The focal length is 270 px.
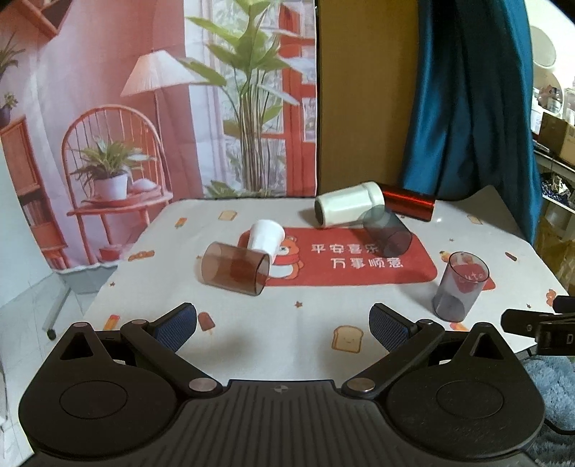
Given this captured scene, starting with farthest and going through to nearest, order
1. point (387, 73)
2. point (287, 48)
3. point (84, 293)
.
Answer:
point (84, 293), point (287, 48), point (387, 73)

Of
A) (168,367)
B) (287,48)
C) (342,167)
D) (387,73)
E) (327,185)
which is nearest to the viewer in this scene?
(168,367)

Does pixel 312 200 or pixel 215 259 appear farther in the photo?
pixel 312 200

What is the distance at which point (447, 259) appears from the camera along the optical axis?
1.491ft

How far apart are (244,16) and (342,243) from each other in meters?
0.682

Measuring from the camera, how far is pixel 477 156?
21.38 inches

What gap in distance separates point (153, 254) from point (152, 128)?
468mm

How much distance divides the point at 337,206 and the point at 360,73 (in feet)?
1.337

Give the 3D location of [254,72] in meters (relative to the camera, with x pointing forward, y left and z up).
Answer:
(0.667, 0.082, 0.495)

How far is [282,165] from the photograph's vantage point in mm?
842

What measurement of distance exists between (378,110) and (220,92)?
1.490ft

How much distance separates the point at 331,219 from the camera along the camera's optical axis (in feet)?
1.714

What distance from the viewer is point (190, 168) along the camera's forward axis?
2.679ft

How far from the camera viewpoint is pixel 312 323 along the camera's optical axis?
0.355 meters

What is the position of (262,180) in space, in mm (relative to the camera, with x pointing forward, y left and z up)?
(864, 66, 203)

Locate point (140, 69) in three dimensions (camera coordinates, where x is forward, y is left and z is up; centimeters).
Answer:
(60.1, 42.6, 52.0)

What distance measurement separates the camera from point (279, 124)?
772 mm

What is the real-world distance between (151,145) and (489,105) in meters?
0.950

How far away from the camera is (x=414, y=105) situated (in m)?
0.528

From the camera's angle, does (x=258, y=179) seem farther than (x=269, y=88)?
Yes

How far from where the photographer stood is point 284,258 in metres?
0.478

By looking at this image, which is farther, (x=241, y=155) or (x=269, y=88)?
(x=241, y=155)

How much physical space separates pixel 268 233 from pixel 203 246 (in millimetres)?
146
